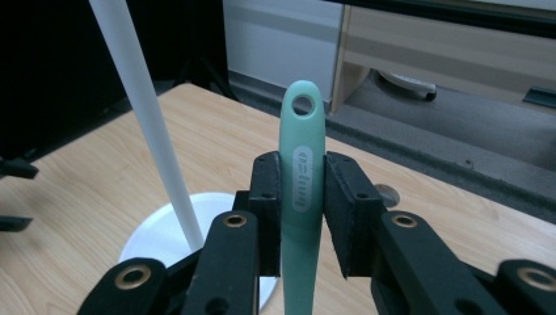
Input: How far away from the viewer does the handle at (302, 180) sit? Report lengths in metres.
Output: 0.101 metres.
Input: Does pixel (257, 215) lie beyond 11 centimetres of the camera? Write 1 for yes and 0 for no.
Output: 0
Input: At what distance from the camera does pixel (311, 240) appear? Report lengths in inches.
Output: 4.5 inches.
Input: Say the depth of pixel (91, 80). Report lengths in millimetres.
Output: 1447 millimetres.
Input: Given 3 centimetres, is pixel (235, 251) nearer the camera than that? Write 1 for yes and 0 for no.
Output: 0
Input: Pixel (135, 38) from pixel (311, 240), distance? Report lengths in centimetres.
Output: 16.7 centimetres.
